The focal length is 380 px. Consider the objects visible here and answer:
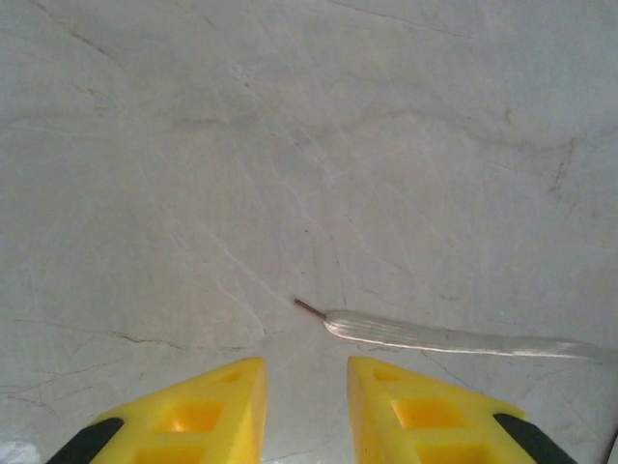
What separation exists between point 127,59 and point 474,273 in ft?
0.64

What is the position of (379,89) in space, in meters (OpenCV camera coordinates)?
(0.036, -0.069, 0.181)

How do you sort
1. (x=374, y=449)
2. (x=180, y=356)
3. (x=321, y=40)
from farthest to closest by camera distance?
(x=321, y=40) > (x=180, y=356) > (x=374, y=449)

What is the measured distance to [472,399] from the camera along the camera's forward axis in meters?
0.07

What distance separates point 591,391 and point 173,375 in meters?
0.28

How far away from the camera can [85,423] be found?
132 millimetres

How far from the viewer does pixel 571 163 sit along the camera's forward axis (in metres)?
0.24

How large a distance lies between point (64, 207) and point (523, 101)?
244mm

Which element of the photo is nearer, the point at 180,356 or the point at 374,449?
the point at 374,449

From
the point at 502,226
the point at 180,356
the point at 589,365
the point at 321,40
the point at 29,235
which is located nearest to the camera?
the point at 29,235

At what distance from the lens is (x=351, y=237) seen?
175mm

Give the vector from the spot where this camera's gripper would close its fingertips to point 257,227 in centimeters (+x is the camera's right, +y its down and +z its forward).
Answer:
(-2.0, -3.7, 6.4)

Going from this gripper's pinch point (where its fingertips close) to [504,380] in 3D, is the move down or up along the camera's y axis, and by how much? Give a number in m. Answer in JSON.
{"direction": "down", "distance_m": 0.051}

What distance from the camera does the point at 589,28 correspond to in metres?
0.25

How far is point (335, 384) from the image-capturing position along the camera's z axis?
0.17 metres

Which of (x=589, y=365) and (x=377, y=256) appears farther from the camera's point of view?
(x=589, y=365)

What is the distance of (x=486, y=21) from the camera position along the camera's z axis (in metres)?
0.21

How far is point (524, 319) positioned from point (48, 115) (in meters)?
0.26

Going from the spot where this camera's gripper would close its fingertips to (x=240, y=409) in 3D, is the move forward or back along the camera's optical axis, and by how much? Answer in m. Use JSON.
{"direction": "back", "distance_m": 0.026}

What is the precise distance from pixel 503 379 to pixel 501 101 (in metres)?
0.16

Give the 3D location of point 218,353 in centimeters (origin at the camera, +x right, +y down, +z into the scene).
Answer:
(-3.4, 4.8, 15.1)

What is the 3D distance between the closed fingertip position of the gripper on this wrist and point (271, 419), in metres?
0.08

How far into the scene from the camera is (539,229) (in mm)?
232

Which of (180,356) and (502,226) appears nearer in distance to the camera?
(180,356)

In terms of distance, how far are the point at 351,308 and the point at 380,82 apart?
108 millimetres

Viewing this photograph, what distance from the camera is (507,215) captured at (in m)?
0.22

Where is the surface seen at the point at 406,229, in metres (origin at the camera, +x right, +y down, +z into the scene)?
(0.051, -0.002, 0.189)
